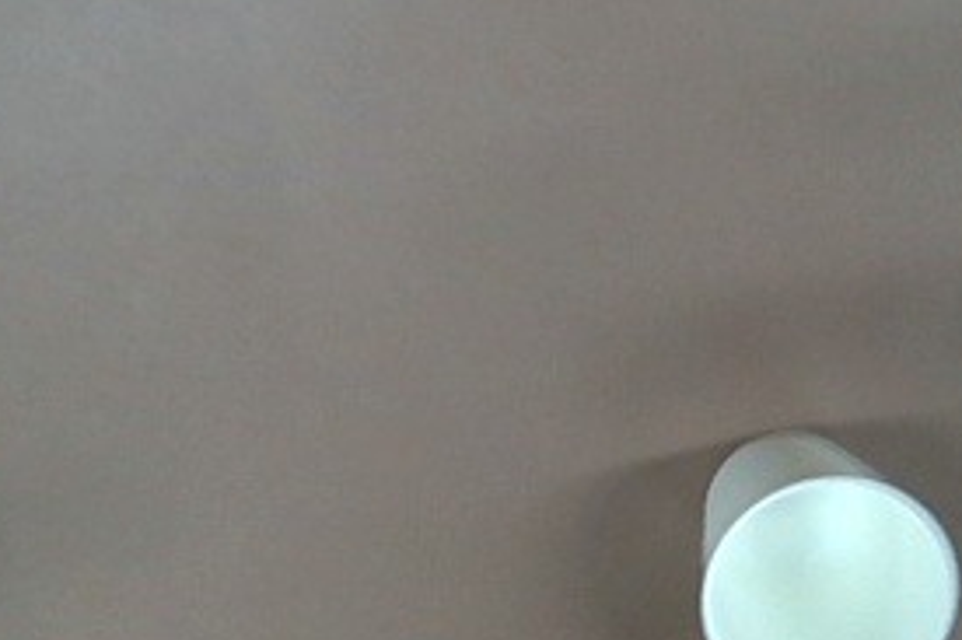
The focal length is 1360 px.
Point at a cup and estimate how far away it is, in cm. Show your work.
Location: (848, 582)
Edge pixels: (705, 569), (957, 580)
Apparent size = √((957 − 705)² + (580 − 569)²) = 252 px
Actual size ≈ 7.7 cm
Depth = focal length × actual size / apparent size = 1360 × 7.7 / 252 = 41.6 cm
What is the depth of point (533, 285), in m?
0.482
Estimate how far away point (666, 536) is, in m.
0.498
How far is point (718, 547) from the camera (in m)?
0.410
